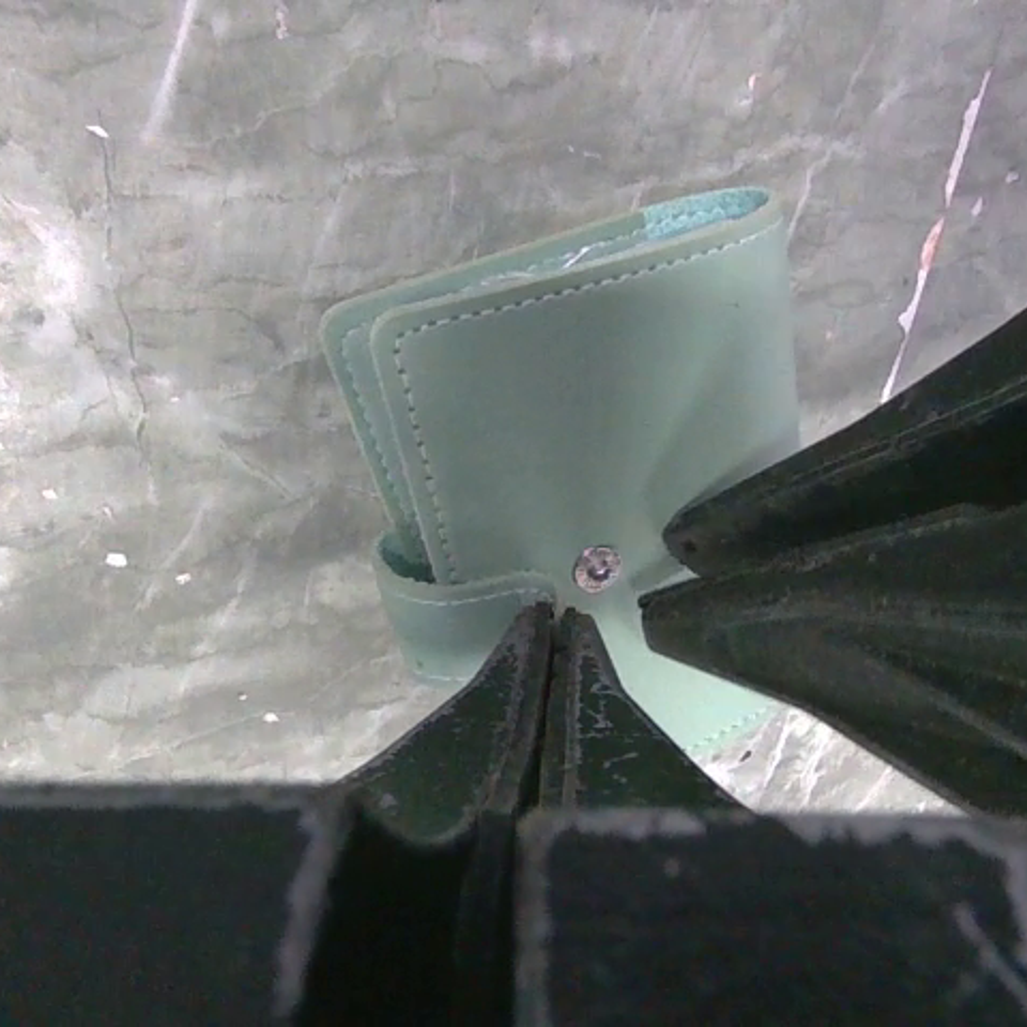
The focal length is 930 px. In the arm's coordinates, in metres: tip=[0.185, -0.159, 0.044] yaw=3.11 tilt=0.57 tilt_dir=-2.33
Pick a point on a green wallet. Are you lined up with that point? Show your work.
Green wallet: at (565, 375)
Spot straight below the gripper: (493, 528)
Offset right in the picture ≈ 0.003 m
Offset up in the picture ≈ 0.040 m
Picture right, in the arm's axes = (cos(yaw), sin(yaw)) = (cos(3.11), sin(3.11)) = (-1.000, 0.032)
Picture up, in the arm's axes = (-sin(yaw), cos(yaw)) = (-0.032, -1.000)
Move = offset right × picture right + offset up × picture up = 0.003 × (-1.000, 0.032) + 0.040 × (-0.032, -1.000) = (-0.004, -0.040) m
Target = tip + move = (0.185, -0.159) + (-0.004, -0.040) = (0.181, -0.199) m
Distance to move = √((-0.004)² + (-0.040)²) = 0.040 m
Lined up (within 0.02 m)? 0.040 ≥ 0.02, so no
